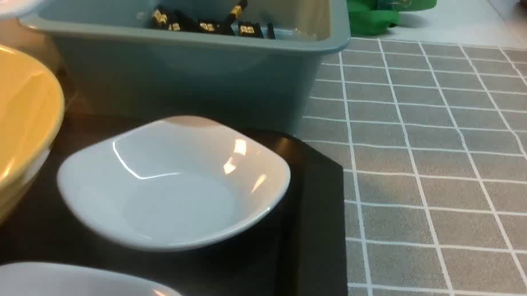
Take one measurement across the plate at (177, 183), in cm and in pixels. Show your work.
Real span ≈ 13.9 cm
Edges: (80, 220), (270, 150)
Span in pixels = √((270 − 80)² + (220 − 150)²) = 202 px
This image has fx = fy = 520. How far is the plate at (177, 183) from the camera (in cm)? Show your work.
Distance from the camera = focal length × real span / span in pixels = 520 × 13.9 / 202 = 35.8 cm
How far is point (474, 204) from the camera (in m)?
0.413
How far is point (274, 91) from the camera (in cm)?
41.2
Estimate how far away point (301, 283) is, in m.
0.272
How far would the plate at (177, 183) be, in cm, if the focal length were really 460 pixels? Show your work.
Distance from the camera = focal length × real span / span in pixels = 460 × 13.9 / 202 = 31.7 cm
